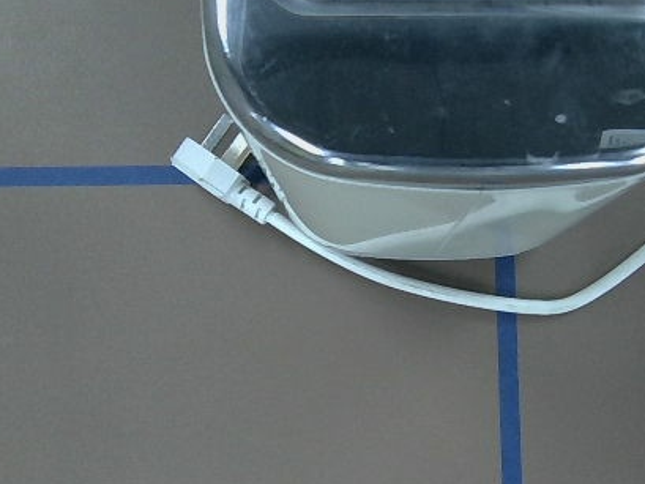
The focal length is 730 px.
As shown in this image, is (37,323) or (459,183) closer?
(459,183)

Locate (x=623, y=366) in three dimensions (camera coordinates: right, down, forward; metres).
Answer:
(0.155, 0.064, 0.363)

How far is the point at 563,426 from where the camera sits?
36.1 centimetres

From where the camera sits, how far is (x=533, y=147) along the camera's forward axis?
0.639 ft

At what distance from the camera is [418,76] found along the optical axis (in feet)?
0.650

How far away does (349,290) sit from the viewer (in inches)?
14.94

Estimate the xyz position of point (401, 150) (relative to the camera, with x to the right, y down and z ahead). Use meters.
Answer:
(0.021, -0.024, 0.197)

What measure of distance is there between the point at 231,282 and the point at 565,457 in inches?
7.63

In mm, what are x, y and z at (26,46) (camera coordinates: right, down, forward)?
(-158, -104, 413)

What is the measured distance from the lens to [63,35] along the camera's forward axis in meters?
0.412

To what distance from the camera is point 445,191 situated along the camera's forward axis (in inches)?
8.16

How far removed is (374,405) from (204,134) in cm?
16.8

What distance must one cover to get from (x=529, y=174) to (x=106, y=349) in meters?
0.262

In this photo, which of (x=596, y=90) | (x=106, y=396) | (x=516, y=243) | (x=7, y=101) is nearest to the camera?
(x=596, y=90)

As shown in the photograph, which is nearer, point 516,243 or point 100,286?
point 516,243

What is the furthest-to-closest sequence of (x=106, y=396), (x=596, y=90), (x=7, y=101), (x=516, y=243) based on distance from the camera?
(x=7, y=101) → (x=106, y=396) → (x=516, y=243) → (x=596, y=90)

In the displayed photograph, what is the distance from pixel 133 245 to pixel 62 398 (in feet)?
0.283

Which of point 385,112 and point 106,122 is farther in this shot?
point 106,122

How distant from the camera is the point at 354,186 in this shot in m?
0.210

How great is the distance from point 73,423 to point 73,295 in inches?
2.58

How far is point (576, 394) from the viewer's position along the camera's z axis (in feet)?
1.189

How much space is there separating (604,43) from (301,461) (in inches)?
9.97

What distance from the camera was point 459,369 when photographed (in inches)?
14.52
